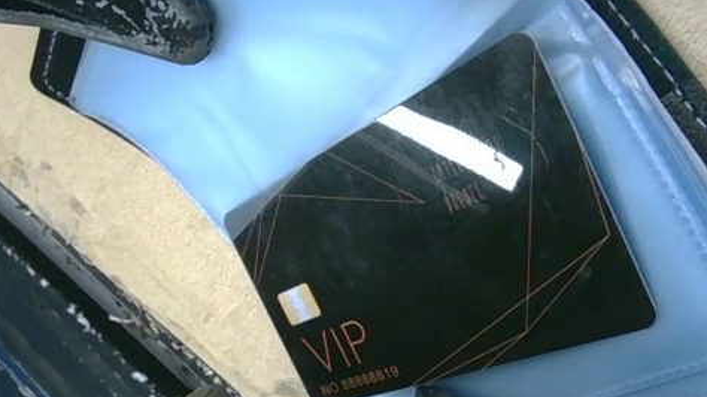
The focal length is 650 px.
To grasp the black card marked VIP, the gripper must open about five centimetres.
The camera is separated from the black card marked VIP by thirteen centimetres.
